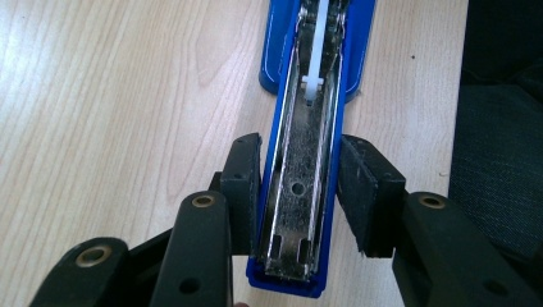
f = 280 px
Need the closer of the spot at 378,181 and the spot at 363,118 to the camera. spot at 378,181
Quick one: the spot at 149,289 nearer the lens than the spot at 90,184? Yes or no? yes
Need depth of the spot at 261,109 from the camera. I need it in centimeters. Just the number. 13.9
